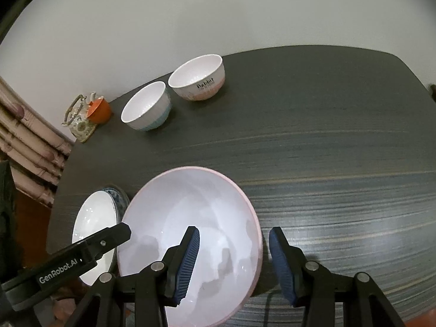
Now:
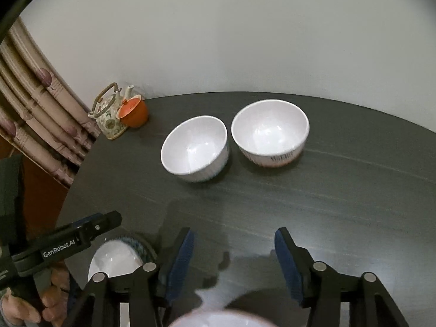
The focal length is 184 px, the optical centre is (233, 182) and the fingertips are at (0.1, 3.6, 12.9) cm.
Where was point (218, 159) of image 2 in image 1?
[160, 101]
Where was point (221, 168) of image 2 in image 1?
[166, 113]
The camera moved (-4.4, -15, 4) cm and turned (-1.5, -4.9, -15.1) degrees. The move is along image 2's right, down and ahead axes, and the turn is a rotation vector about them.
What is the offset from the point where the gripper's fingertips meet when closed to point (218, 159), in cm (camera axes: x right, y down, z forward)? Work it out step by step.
Same point in image 1: (160, 101)
Lens distortion: too large to triangulate
Depth ≈ 25.9 cm
Right of the camera ≈ -2.1 cm
Down from the camera ≈ -3.4 cm
From the fingertips = (right, down, depth) − fingertips = (-2.1, -3.4, 25.9) − (0.1, 3.6, 12.9) = (-2.2, -7.0, 13.0) cm
Between the fingers? no
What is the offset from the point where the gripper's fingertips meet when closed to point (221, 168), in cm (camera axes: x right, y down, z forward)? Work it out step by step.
Same point in image 1: (166, 113)
Lens distortion: too large to triangulate
Depth ≈ 28.3 cm
Right of the camera = (x − centre x) × depth ÷ focal length = (221 − 233) × 28.3 ÷ 184 = -1.8 cm
Down from the camera = (y − centre y) × depth ÷ focal length = (168 − 182) × 28.3 ÷ 184 = -2.2 cm
From the fingertips = (right, down, depth) − fingertips = (-1.8, -2.2, 28.3) − (0.1, 3.6, 12.9) = (-1.9, -5.8, 15.4) cm
Between the fingers? no
